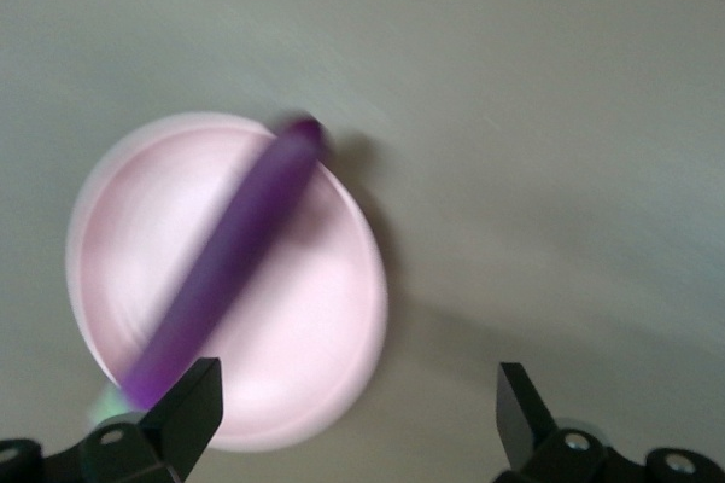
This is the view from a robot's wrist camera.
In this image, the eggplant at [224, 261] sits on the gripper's left.
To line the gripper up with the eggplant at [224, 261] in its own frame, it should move 2.8 inches left and 1.2 inches up.
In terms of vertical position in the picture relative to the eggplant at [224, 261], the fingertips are further down.
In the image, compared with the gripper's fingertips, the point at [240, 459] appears lower.
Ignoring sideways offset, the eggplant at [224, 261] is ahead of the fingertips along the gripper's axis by 2.8 inches.
